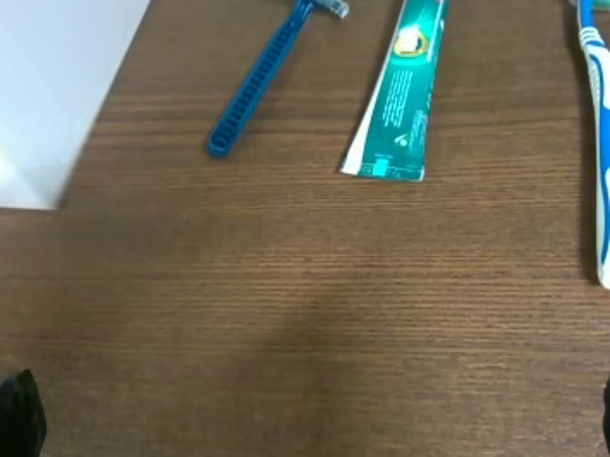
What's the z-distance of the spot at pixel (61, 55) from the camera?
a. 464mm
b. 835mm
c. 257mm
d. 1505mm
c
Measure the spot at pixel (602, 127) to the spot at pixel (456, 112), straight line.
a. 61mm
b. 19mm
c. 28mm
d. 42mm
a
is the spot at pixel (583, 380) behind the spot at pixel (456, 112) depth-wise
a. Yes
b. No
b
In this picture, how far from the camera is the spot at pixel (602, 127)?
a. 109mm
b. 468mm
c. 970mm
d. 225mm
d
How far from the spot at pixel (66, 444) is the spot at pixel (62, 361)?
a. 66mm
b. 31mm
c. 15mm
b
